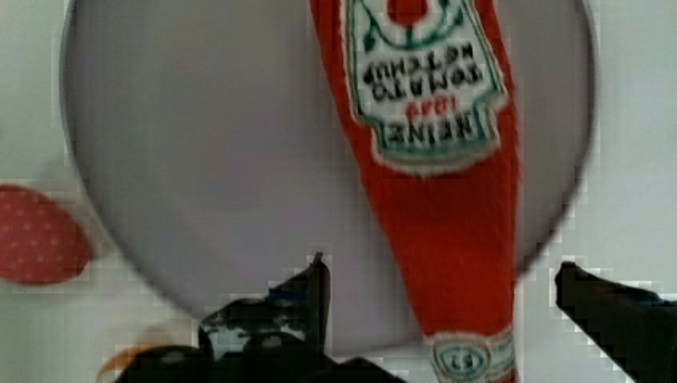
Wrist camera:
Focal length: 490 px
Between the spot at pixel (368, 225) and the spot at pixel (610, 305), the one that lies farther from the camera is the spot at pixel (368, 225).
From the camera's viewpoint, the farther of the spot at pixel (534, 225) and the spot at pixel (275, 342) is the spot at pixel (534, 225).
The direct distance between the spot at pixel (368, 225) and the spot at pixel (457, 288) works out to 0.048 meters.
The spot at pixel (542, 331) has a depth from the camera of 0.230 meters.
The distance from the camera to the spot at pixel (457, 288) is 0.204 meters.
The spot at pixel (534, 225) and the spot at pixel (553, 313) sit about 0.044 meters from each other.
